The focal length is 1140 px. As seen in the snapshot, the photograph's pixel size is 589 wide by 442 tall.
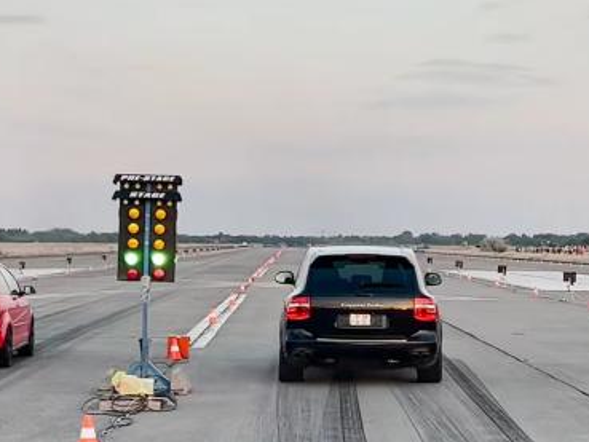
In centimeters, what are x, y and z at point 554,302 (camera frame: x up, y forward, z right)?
(-259, 3642, 827)

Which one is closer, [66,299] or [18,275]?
[66,299]

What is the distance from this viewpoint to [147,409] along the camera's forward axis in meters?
12.5

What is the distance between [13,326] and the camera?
17005mm

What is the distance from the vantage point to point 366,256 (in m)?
14.9

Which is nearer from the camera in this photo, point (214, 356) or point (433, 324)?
point (433, 324)

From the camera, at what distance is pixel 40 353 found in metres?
18.9

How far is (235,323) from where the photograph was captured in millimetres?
26323

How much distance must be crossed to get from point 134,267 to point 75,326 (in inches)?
440

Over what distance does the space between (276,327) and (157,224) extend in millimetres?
11074

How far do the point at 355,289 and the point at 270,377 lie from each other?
1987 mm

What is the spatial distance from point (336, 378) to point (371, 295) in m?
1.71

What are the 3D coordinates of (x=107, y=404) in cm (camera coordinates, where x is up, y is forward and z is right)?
(-207, 1283, -210)

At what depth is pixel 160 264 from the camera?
14111 mm

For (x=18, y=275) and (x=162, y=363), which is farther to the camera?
(x=18, y=275)

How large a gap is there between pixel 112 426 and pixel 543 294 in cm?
3263

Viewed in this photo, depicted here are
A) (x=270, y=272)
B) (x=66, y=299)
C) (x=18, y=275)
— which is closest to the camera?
(x=66, y=299)

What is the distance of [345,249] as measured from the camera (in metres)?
15.1

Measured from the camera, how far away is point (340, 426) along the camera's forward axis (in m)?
11.4

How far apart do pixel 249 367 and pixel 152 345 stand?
12.5 feet

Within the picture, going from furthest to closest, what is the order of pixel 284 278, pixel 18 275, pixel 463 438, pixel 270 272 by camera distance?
pixel 270 272
pixel 18 275
pixel 284 278
pixel 463 438

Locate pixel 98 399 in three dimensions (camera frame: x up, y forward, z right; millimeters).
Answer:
(-2067, 13170, -2269)

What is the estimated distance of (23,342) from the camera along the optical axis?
17.8m
